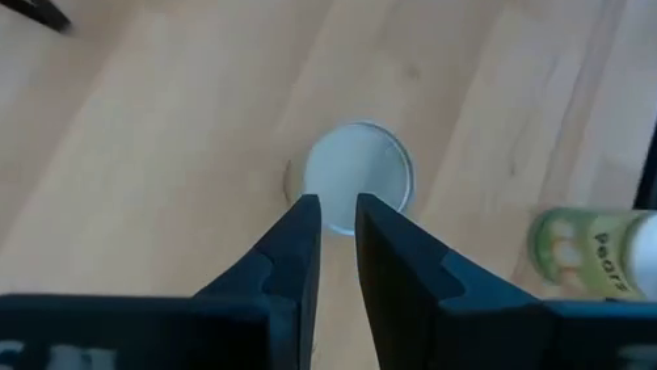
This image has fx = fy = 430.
- How far across, left or right, is the can near 357,162 from the jaws?
- right: 1.0 inches
- If the end effector travels 10 inches straight along where it's pointed, does it stop short of the can near 357,162? Yes or no?
- no
